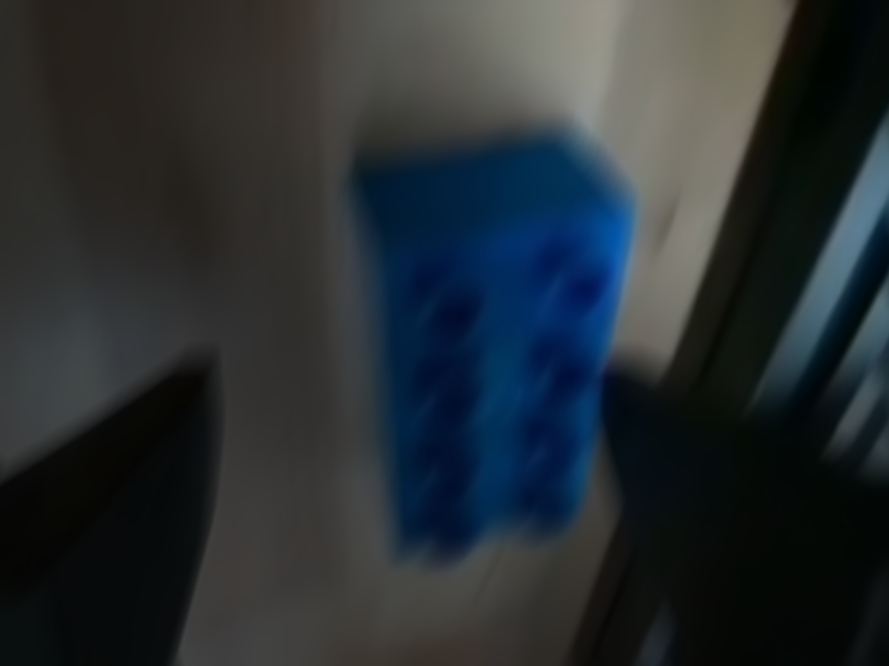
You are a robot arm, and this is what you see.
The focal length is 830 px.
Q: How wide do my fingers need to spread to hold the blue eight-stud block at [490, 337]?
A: It's about 1.2 inches across.
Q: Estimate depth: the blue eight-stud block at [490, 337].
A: Looks like 4.2 inches.
